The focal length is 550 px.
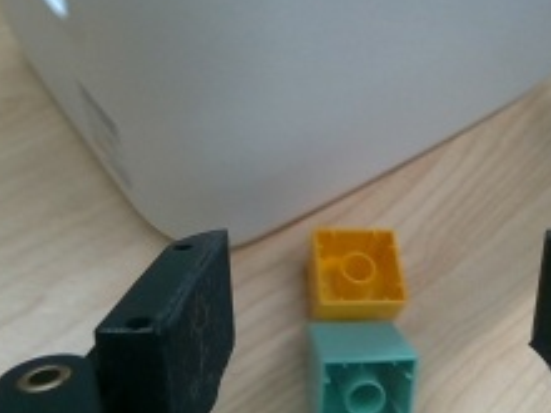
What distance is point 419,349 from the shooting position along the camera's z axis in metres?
0.202

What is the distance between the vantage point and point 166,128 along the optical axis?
0.503 feet

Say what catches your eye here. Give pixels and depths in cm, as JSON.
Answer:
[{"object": "green brick", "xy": [364, 384], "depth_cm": 17.6}, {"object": "white bin", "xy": [329, 53], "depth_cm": 14.8}, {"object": "orange brick", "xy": [356, 274], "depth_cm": 20.1}]

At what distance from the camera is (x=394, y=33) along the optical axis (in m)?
0.160

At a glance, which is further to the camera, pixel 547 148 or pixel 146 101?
pixel 547 148

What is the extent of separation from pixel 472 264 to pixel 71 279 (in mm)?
161

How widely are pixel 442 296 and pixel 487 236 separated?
0.136 ft

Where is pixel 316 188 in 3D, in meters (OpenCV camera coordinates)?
(0.016, -0.007, 0.208)

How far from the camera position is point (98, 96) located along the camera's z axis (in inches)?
6.51

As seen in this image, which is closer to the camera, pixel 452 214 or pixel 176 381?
pixel 176 381

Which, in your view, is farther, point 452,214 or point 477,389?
point 452,214

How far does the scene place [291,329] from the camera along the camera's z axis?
0.663ft

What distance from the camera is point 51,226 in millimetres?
219

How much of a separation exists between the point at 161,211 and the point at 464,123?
0.149m

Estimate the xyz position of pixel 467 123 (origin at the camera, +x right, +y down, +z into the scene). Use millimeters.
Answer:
(92, -40, 256)

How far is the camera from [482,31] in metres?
0.194

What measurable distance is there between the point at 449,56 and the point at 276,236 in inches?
3.79

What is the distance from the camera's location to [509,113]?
28.6 centimetres
